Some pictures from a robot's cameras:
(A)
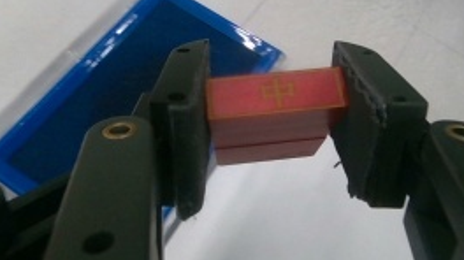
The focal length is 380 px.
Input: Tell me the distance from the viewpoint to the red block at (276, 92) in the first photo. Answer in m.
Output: 0.099 meters
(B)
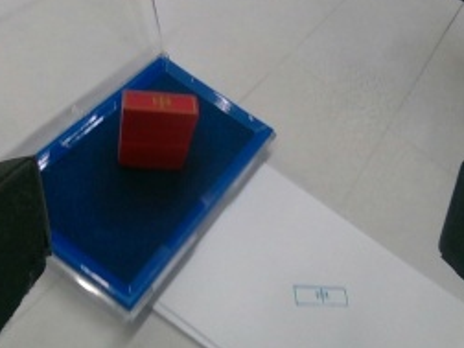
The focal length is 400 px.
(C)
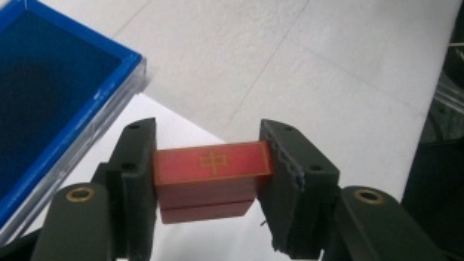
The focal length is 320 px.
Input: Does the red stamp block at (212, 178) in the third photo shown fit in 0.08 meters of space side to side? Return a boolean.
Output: true
